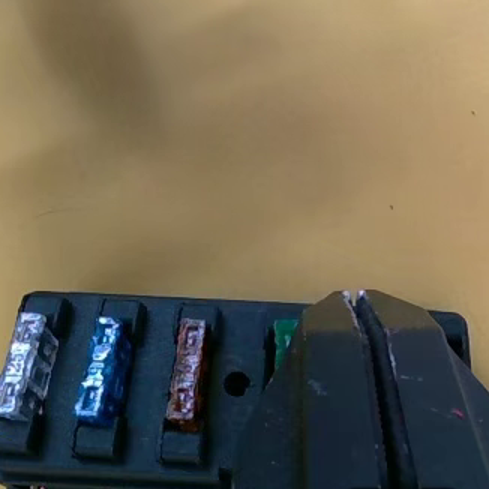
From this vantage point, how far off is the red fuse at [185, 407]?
Close to 10.9 centimetres.
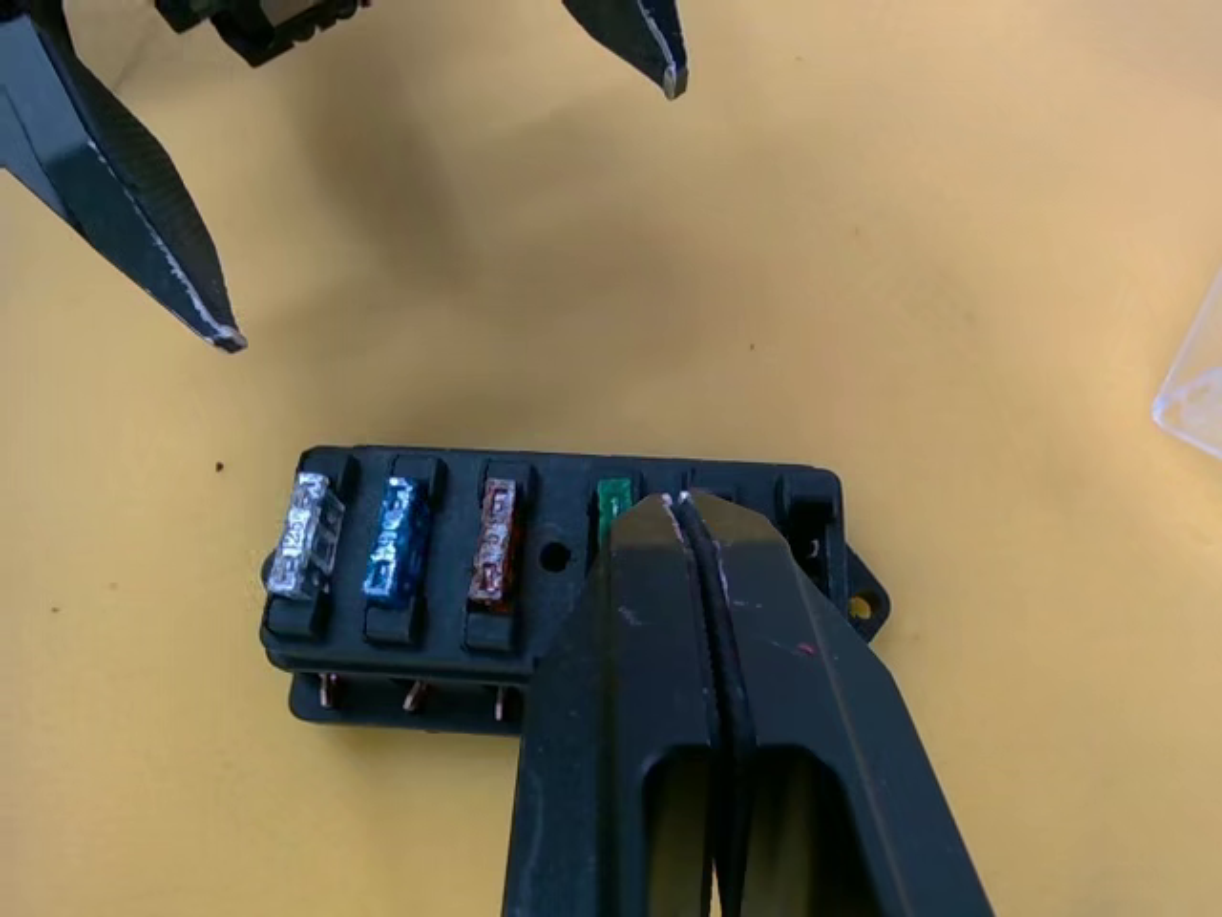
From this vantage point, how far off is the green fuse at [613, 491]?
Close to 12.6 centimetres.
